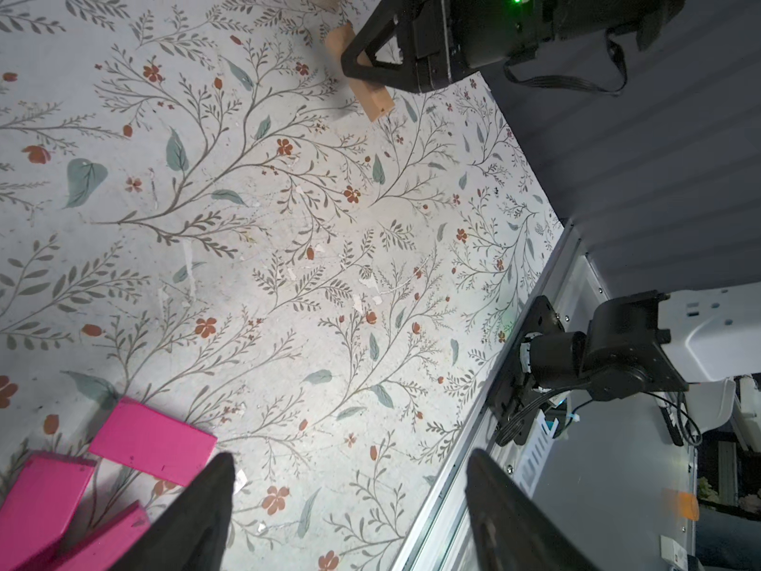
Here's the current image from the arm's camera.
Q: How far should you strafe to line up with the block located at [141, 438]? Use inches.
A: Left: 4.6 inches
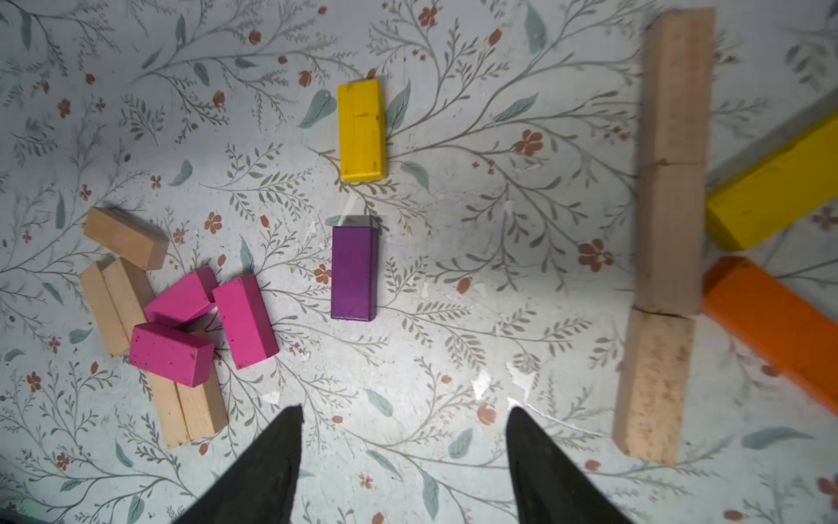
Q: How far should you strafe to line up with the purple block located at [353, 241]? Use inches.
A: Left: 1.5 inches
